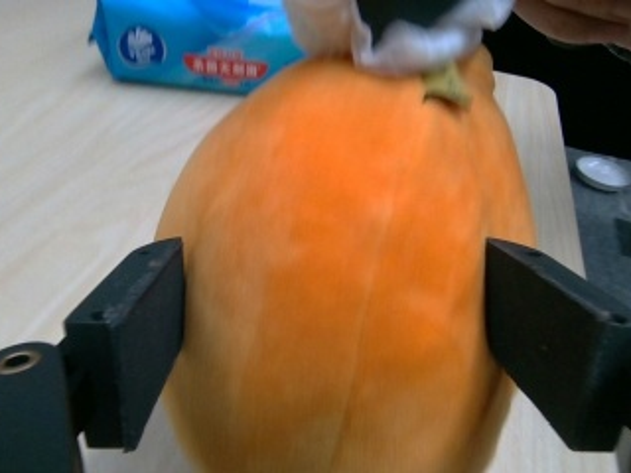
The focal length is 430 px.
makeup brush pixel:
makeup brush not visible
pumpkin position in the image:
<350, 267>
little stem visible:
yep
